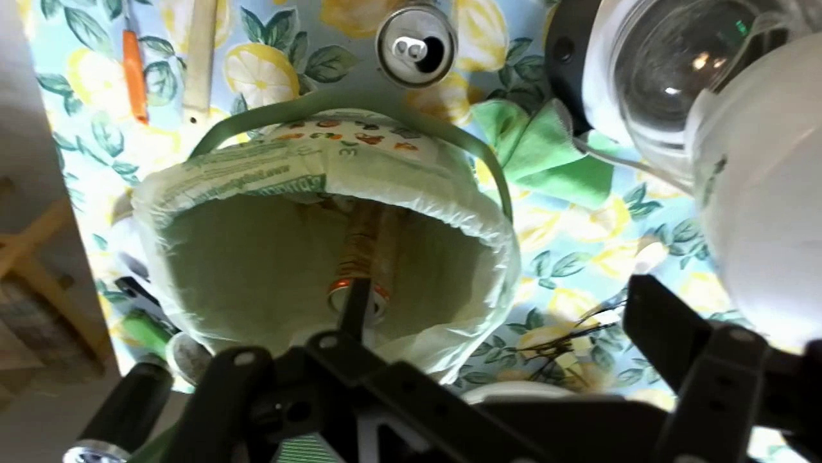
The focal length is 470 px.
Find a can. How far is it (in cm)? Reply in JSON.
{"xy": [415, 42], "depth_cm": 31.1}
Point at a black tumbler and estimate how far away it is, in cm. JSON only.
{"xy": [115, 433], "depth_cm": 66.6}
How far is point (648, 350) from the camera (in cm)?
14.5
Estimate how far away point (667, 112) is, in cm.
39.5
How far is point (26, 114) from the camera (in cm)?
134.3
